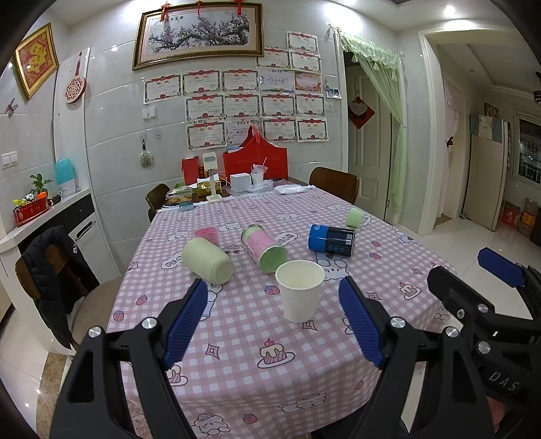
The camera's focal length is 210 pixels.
[request] Would shifting the pink cup seen at [211, 233] a little to the right in the picture bring it closer to the white paper cup seen at [299, 279] there?
A. yes B. no
[reply] A.
[request] If the pink cup seen at [211, 233] stays put and the white paper cup seen at [299, 279] is nudged so they touch, which way is the white paper cup seen at [299, 279] nudged, right or left, as the camera sees it?
A. left B. right
[reply] A.
[request] In a camera coordinate system whose z axis points into the scene, would the pink cup seen at [211, 233] sit at a lower z than the white paper cup seen at [299, 279]?
A. no B. yes
[reply] A.
[request] Suppose we store range-from-camera for the pink cup seen at [211, 233] and the white paper cup seen at [299, 279]. Which gets the minimum of the two ranges, the white paper cup seen at [299, 279] or the pink cup seen at [211, 233]?
A. the pink cup B. the white paper cup
[reply] B.
